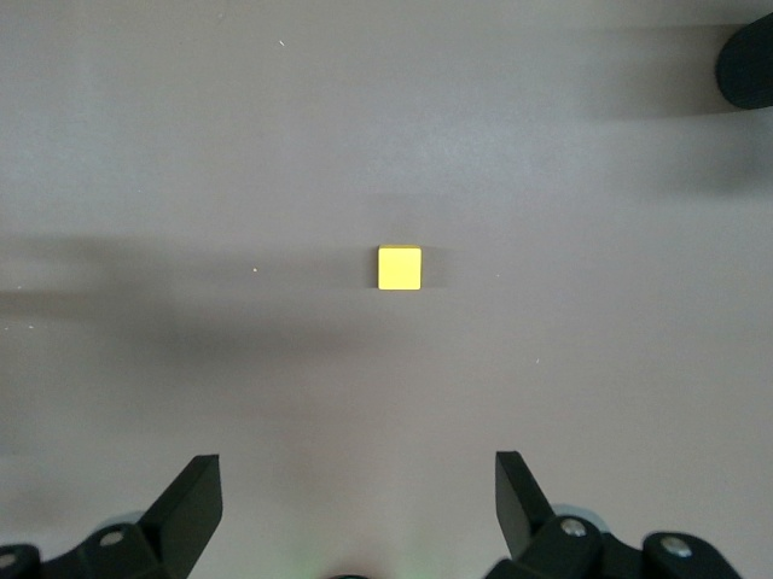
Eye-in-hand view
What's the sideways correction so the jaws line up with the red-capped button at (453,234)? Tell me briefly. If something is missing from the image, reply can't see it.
can't see it
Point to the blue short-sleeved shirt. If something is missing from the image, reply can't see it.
can't see it
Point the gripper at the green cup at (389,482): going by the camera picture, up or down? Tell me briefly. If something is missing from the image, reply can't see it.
can't see it
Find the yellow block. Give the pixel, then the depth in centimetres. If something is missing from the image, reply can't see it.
(400,267), 54.9 centimetres
